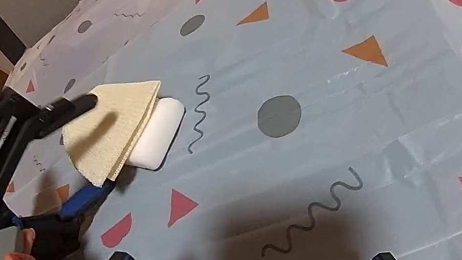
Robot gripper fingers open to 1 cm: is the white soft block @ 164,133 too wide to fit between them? yes
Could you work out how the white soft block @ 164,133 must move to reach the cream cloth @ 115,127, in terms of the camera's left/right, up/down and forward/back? left 4.1 cm; up 0.6 cm; forward 0.0 cm
